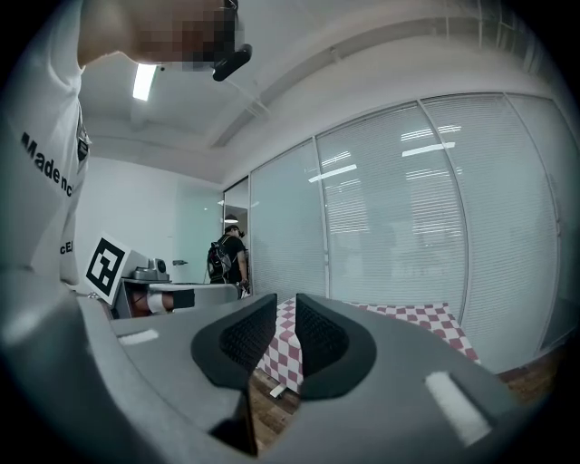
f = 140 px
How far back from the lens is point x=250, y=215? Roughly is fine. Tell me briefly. From the lens, point x=250, y=215 is about 1.9 m away.
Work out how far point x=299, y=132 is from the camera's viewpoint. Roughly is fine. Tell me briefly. Relative to the camera, point x=299, y=132 sits at a depth of 1.4 m.
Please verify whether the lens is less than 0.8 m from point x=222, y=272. No
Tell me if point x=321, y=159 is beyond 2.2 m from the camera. No
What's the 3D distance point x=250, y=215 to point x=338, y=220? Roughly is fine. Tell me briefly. distance from point x=250, y=215 to point x=338, y=220 is roughly 1.3 m
